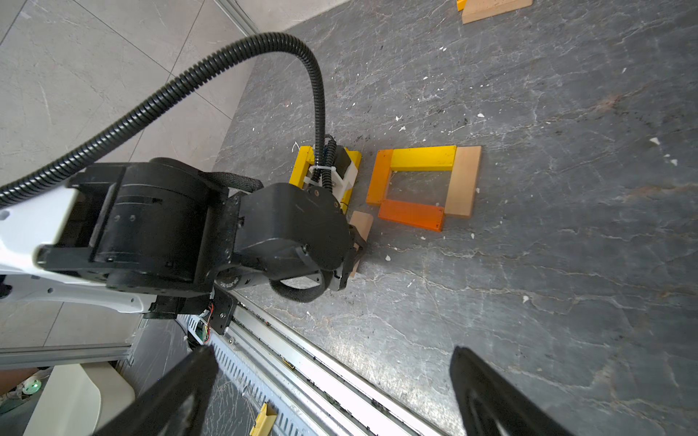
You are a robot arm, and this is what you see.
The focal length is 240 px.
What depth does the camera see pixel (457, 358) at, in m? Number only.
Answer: 0.093
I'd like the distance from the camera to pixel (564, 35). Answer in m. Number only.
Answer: 0.311
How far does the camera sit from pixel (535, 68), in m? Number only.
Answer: 0.319
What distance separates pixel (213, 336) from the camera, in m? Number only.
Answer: 0.512
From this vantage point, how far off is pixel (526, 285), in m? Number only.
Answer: 0.259
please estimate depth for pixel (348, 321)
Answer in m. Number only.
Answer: 0.358
